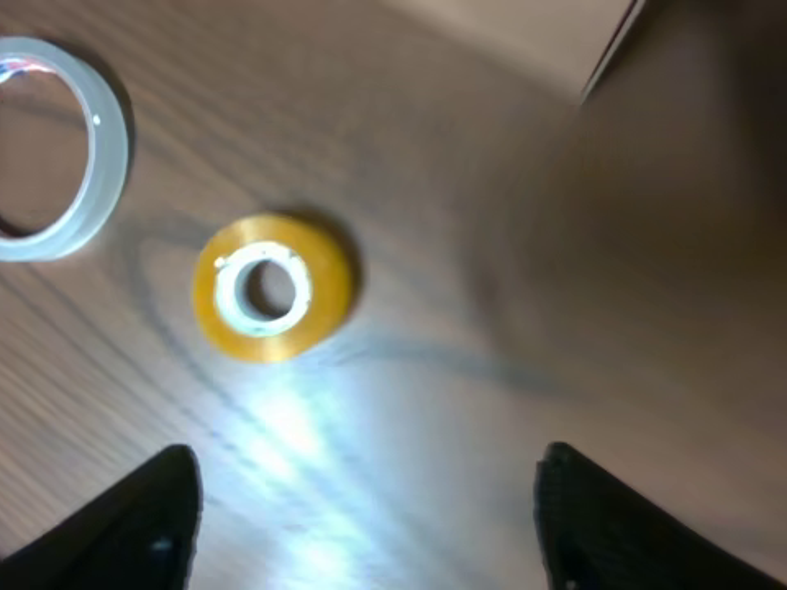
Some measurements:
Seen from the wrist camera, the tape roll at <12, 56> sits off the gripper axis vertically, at seventy millimetres up.
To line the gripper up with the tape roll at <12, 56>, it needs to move one hundred fifty-one millimetres left.
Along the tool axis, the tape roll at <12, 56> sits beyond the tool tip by one hundred seventy-one millimetres.
